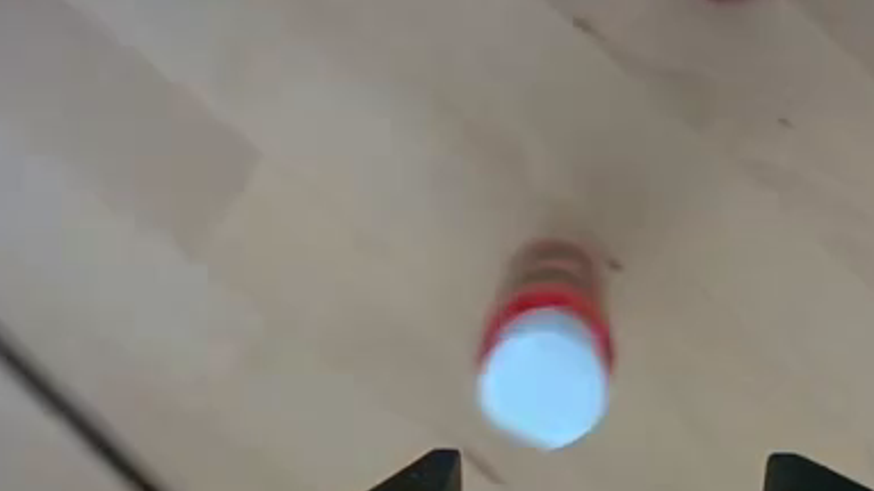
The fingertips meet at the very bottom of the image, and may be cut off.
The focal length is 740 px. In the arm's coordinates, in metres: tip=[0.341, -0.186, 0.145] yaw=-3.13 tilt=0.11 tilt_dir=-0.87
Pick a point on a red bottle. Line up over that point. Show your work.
Red bottle: pixel (546, 361)
Going straight down, the gripper lands at: (607, 385)
Error right in the image: about -0.013 m
Error up in the image: about 0.005 m
Image right, in the arm's axes = (cos(yaw), sin(yaw)) = (cos(-3.13), sin(-3.13)) = (-1.000, -0.012)
Image up, in the arm's axes = (-sin(yaw), cos(yaw)) = (0.012, -1.000)
Move = error right * image right + error up * image up = -0.013 * (-1.000, -0.012) + 0.005 * (0.012, -1.000) = (0.013, -0.005) m
New position = tip + move = (0.341, -0.186) + (0.013, -0.005) = (0.354, -0.191) m
Distance to move = sqrt(0.013^2 + (-0.005)^2) = 0.014 m
Lined up before the move (within 0.02 m)? 0.014 < 0.02, so yes
